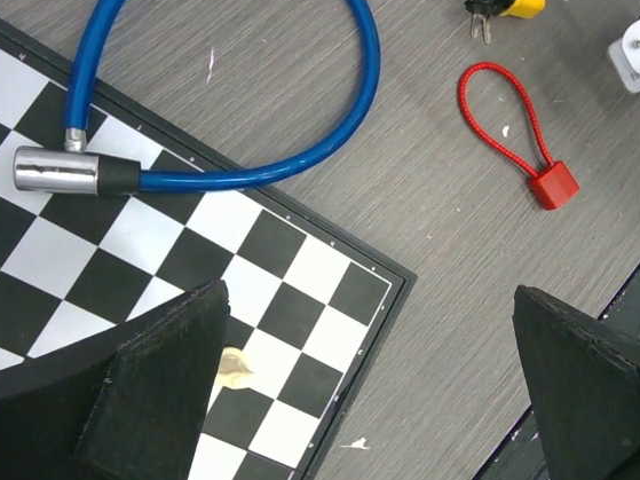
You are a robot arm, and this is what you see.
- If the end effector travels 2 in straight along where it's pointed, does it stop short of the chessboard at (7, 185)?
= yes
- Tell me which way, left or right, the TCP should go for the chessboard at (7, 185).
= left
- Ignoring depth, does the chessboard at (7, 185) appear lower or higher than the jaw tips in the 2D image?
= higher
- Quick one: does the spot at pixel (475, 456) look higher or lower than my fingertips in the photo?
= lower
